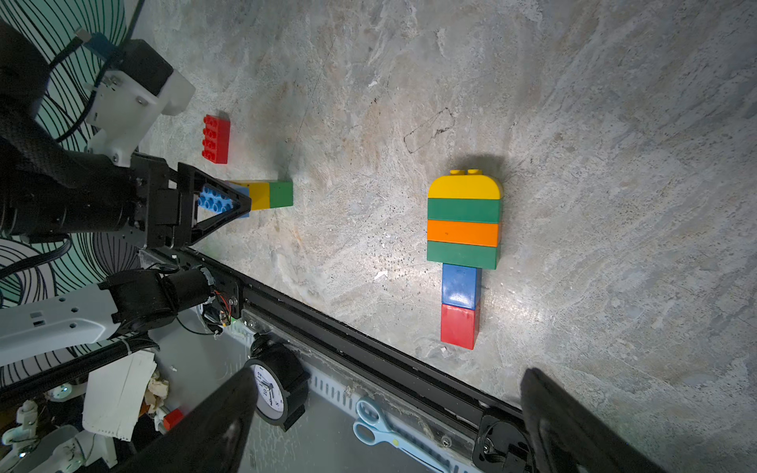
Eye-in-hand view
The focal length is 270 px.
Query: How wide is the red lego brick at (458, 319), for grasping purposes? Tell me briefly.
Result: Side to side, the width of the red lego brick at (458, 319) is about 35 mm.
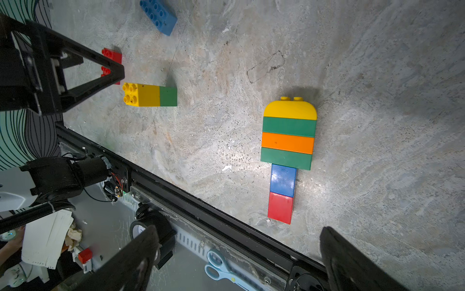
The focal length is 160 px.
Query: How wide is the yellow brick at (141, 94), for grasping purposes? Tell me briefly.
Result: Side to side, the width of the yellow brick at (141, 94) is about 32 mm.
